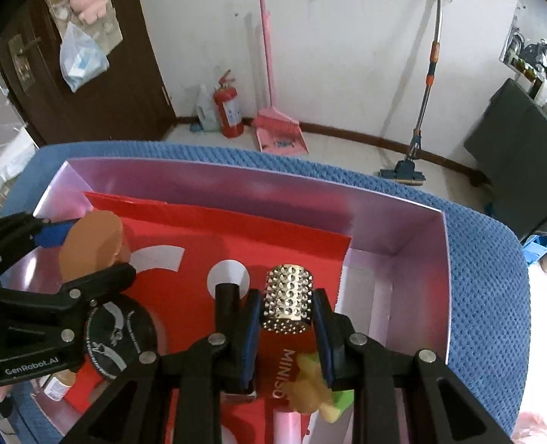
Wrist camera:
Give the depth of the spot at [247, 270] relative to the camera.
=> That's 161 mm.
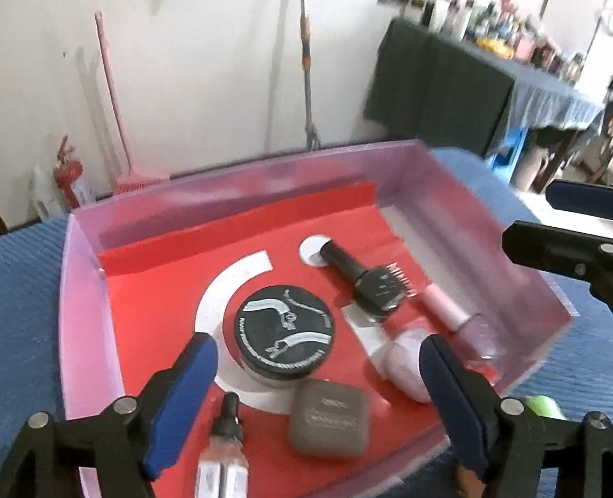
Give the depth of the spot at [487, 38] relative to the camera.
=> That's 1104 mm.
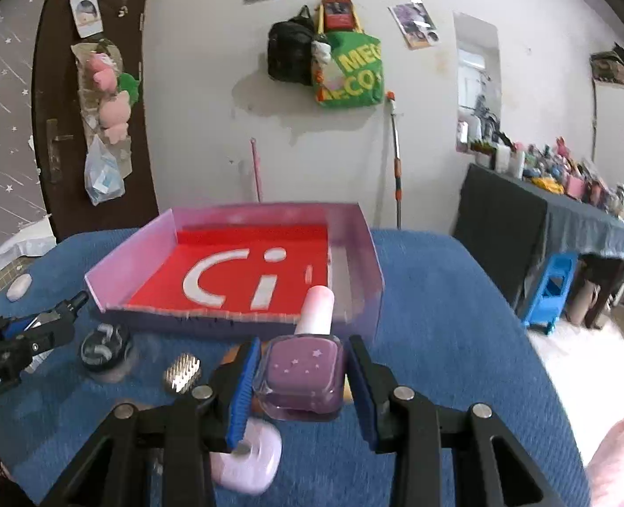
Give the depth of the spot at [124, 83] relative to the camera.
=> That's 853 mm.
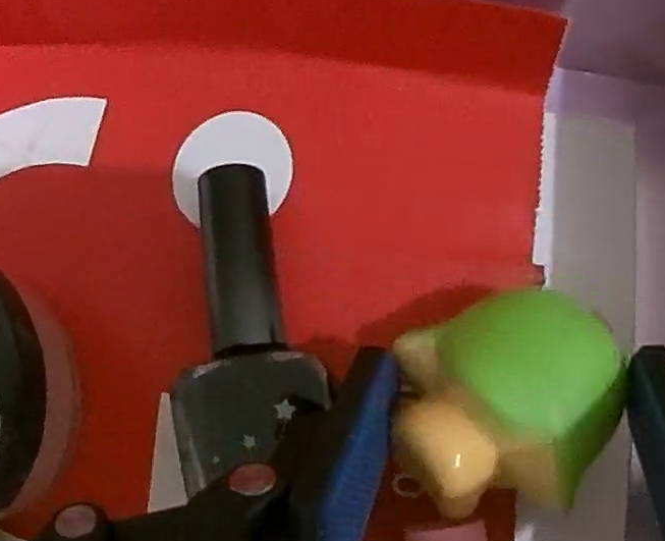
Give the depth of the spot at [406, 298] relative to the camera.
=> That's 143 mm.
